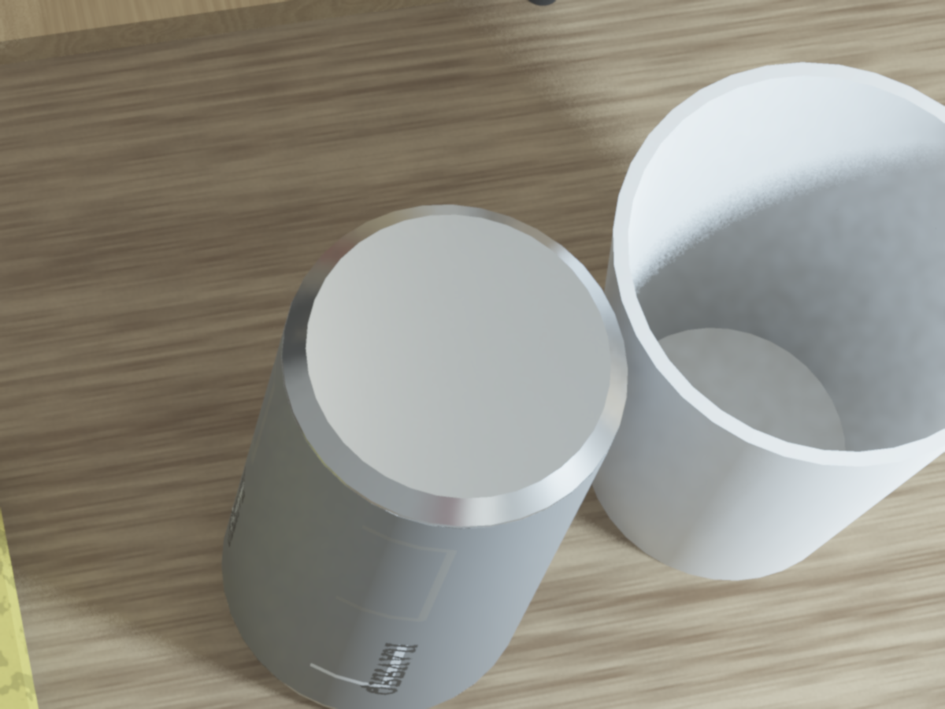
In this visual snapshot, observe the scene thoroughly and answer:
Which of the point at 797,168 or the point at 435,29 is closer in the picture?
the point at 797,168

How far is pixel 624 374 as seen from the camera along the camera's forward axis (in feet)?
2.374

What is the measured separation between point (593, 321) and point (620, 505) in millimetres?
112

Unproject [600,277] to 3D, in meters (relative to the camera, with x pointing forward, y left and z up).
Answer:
(0.864, -0.029, 0.017)

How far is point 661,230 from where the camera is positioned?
805 mm

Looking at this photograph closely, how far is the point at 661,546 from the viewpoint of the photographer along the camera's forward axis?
828mm

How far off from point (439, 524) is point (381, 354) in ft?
0.111

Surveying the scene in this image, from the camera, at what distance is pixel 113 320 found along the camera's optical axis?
84.1 cm

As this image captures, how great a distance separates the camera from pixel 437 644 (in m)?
0.769

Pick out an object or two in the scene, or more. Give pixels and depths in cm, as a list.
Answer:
- cup (776,316): 85.1 cm

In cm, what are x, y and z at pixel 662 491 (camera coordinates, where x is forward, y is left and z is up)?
(79.7, -4.0, -2.9)

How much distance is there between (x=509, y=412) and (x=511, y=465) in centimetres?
1.1

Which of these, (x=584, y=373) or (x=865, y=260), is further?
(x=865, y=260)

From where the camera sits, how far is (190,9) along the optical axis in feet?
2.823

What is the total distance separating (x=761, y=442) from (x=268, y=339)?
146mm

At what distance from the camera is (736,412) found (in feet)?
2.794

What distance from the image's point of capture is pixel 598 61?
0.886 metres

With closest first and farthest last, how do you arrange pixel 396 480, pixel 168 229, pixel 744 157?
pixel 396 480 → pixel 744 157 → pixel 168 229
